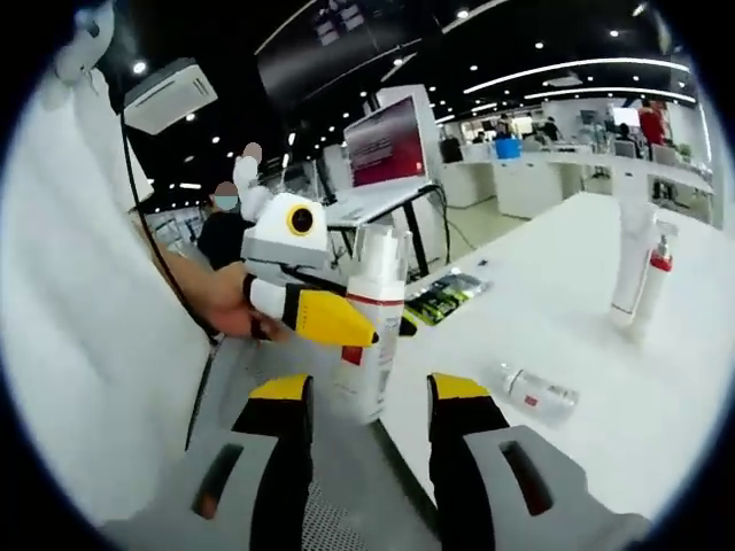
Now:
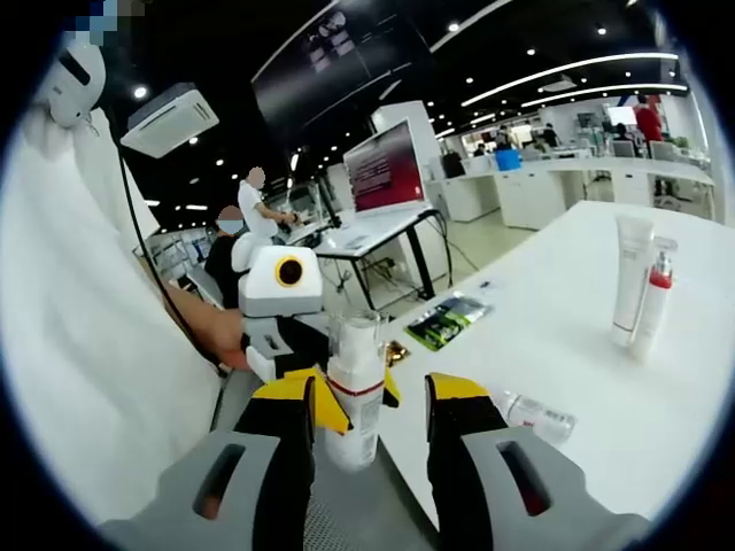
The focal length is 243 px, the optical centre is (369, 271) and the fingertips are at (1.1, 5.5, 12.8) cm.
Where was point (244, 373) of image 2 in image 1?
[236, 340]
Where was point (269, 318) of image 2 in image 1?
[275, 264]
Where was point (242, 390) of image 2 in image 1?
[234, 358]
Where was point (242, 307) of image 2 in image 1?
[248, 253]
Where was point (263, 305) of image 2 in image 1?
[272, 250]
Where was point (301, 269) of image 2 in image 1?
[312, 218]
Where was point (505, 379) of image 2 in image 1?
[505, 352]
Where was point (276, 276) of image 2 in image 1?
[287, 221]
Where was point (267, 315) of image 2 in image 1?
[274, 260]
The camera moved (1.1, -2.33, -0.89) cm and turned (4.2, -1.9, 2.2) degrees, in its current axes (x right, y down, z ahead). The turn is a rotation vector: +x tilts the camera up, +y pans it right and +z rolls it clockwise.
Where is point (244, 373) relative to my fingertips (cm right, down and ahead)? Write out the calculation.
Match in image 1: (236, 340)
Lens distortion: too large to triangulate
Depth ≈ 23.0 cm
Right of the camera ≈ -14.2 cm
Down from the camera ≈ 11.6 cm
Offset = (right, down, depth) - fingertips = (-14.2, 11.6, 23.0) - (1.1, 5.5, 12.8) = (-15.3, 6.1, 10.2) cm
Would the fingertips close on that exact spot? no
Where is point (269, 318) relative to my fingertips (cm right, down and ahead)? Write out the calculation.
Match in image 1: (275, 264)
Lens distortion: too large to triangulate
Depth ≈ 20.1 cm
Right of the camera ≈ -9.0 cm
Down from the camera ≈ 4.2 cm
Offset = (right, down, depth) - fingertips = (-9.0, 4.2, 20.1) - (1.1, 5.5, 12.8) = (-10.1, -1.3, 7.3) cm
Would the fingertips close on that exact spot? no
